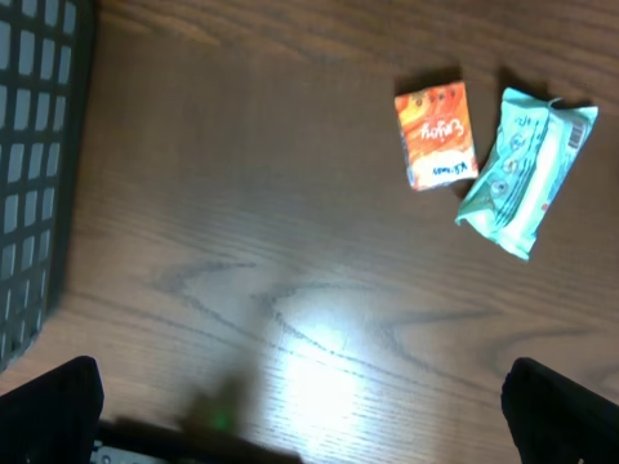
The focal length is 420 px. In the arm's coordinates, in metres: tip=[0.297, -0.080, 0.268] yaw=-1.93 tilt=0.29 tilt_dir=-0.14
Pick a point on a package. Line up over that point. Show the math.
Package: at (543, 135)
Going straight down, the gripper lands at: (320, 216)
Offset right in the picture ≈ 0.171 m
Offset up in the picture ≈ 0.071 m
Picture right, in the arm's axes = (cos(yaw), sin(yaw)) = (cos(-1.93), sin(-1.93)) = (-0.352, -0.936)
Picture up, in the arm's axes = (-sin(yaw), cos(yaw)) = (0.936, -0.352)
Move = offset right · picture right + offset up · picture up = 0.171 · (-0.352, -0.936) + 0.071 · (0.936, -0.352) = (0.006, -0.185) m
Target = tip + move = (0.297, -0.080) + (0.006, -0.185) = (0.303, -0.265) m
Distance to move = √(0.006² + (-0.185)²) = 0.185 m
Lined up to begin with (within 0.02 m)? 0.185 ≥ 0.02, so no
